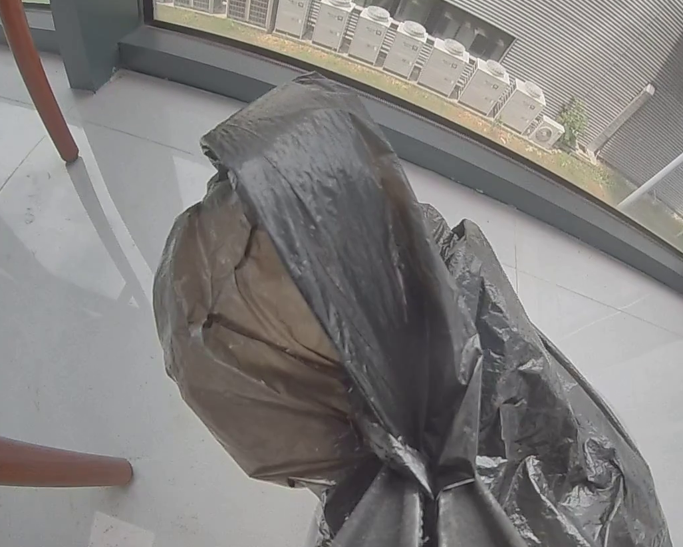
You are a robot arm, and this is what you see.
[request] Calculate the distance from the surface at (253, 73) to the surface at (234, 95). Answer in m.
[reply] 0.052
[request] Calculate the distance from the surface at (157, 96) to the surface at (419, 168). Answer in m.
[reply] 0.471
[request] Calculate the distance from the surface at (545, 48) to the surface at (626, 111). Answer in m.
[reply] 0.190
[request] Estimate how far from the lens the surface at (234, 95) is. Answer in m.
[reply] 0.551
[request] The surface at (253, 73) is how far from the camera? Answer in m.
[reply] 0.523
